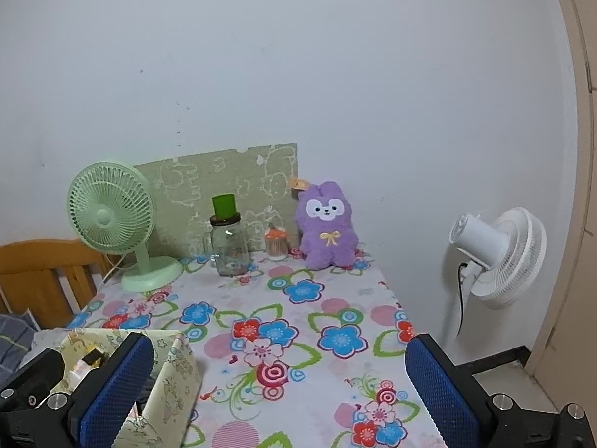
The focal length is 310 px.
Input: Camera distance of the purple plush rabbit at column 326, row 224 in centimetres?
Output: 69.4
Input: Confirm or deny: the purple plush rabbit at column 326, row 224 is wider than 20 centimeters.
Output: nope
